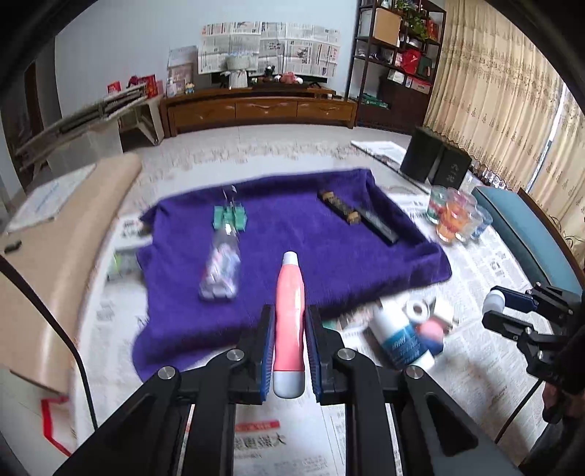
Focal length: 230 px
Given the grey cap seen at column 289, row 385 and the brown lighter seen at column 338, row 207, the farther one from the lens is the brown lighter.
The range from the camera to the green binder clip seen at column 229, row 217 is 28.1 cm.
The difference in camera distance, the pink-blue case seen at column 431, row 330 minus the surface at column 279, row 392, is 9.4 cm.
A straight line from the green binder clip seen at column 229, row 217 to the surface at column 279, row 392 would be 22.9 cm long.
